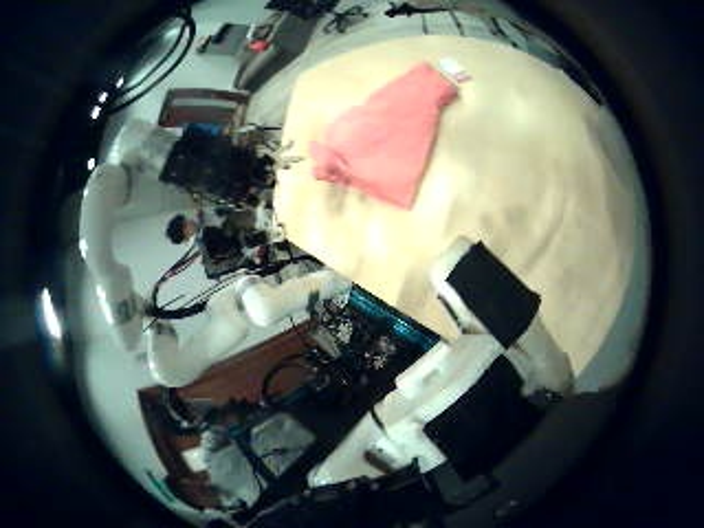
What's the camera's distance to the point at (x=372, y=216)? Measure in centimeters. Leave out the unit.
40.6

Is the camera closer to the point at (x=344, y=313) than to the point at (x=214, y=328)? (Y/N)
N

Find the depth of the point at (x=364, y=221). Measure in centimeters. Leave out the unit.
42.6

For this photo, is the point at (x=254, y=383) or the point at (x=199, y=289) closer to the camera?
point at (x=254, y=383)

